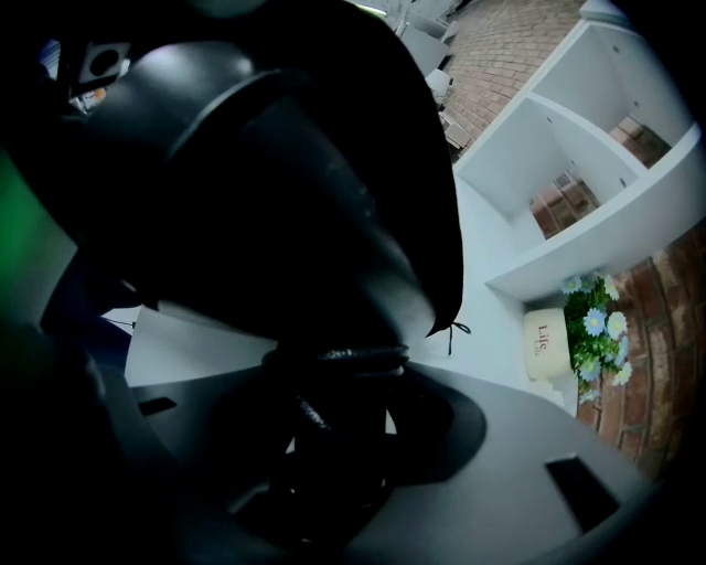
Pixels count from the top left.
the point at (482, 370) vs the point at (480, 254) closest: point at (482, 370)
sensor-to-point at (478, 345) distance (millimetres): 163
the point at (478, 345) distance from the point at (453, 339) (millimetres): 46
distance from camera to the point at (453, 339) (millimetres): 155
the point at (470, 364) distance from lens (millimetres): 150
